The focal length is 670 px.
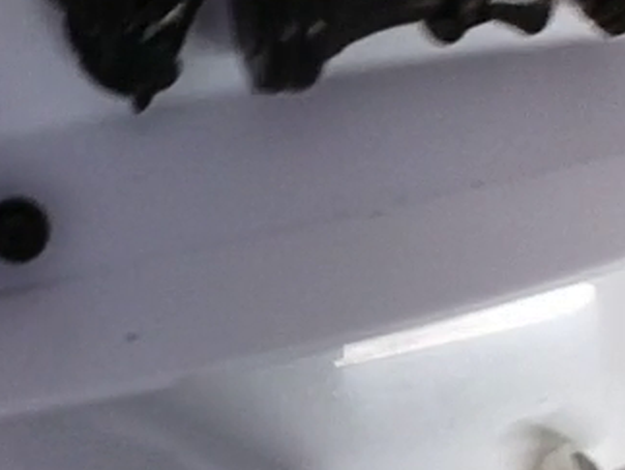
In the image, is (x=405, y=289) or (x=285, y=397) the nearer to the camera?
(x=405, y=289)

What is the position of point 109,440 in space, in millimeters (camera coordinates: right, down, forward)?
(-30, 30, 91)

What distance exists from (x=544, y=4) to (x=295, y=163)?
38mm

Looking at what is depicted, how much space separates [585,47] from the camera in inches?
3.45

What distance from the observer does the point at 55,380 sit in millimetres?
60

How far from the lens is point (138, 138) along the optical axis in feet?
0.258

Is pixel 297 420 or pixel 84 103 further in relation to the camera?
pixel 297 420

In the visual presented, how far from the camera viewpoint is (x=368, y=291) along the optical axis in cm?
6.8

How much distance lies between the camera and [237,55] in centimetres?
7.8

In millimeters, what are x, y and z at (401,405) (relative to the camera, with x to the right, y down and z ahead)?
(14, 26, 100)

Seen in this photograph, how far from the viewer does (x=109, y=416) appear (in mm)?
90

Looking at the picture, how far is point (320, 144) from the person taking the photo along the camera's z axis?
0.084m

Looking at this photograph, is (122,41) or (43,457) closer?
(122,41)

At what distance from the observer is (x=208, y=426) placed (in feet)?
0.308

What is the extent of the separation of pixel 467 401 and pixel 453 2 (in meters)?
0.061

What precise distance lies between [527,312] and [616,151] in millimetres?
28

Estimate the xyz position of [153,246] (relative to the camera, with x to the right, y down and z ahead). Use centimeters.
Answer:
(-2.0, 0.2, 8.3)

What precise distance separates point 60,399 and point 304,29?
0.044m

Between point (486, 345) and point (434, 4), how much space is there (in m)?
0.053

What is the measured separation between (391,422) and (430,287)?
4.1 cm

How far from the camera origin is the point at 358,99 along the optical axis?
8.3 centimetres
